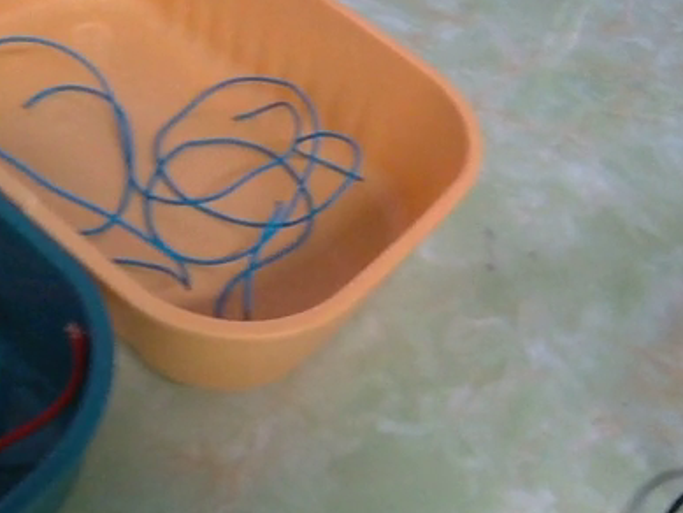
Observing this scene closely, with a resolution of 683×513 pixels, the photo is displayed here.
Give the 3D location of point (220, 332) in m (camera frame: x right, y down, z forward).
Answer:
(-0.034, 0.022, 0.194)

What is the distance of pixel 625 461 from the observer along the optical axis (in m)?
0.276

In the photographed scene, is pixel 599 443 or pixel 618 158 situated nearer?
pixel 599 443

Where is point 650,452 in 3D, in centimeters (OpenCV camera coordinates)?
(12.8, 8.1, 28.1)

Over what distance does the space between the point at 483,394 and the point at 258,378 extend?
98 mm

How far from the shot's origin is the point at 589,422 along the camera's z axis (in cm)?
28.3

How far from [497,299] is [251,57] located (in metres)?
0.165

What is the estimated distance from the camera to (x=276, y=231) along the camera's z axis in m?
0.300

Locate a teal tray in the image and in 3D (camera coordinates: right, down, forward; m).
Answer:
(90,390), at (-0.065, 0.035, 0.176)

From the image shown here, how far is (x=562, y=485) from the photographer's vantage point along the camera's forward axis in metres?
0.263

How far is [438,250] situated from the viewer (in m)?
0.320

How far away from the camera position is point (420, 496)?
24.8 centimetres

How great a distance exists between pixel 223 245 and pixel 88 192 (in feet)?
0.199

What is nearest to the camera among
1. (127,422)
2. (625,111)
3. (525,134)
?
(127,422)

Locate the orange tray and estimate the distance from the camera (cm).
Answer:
(445, 160), 28.0 cm

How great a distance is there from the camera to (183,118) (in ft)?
1.071

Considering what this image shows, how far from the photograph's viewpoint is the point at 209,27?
345 mm

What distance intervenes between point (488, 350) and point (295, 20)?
16.8cm

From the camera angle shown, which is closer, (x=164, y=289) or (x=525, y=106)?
(x=164, y=289)
